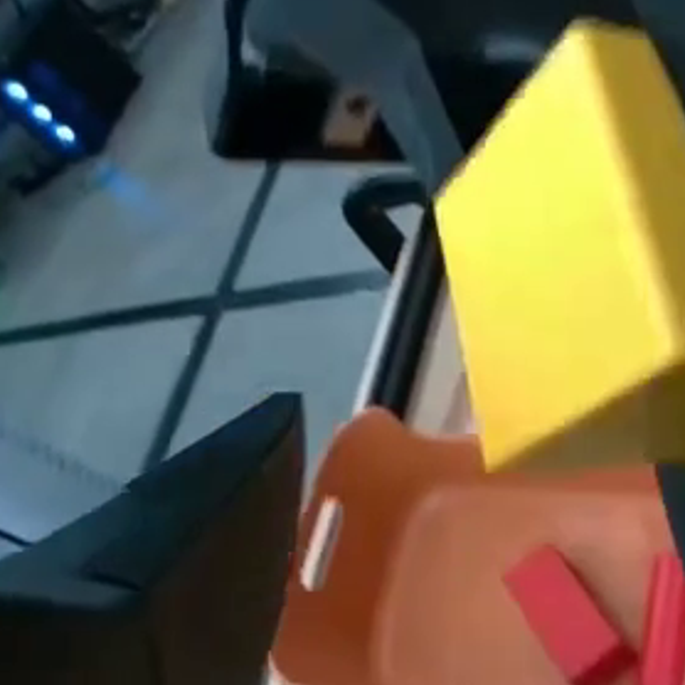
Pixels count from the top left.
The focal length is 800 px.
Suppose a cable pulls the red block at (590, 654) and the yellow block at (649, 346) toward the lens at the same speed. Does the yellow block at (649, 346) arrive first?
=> yes
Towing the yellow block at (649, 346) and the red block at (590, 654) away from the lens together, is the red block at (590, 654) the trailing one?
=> no
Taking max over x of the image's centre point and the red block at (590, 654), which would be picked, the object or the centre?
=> the object
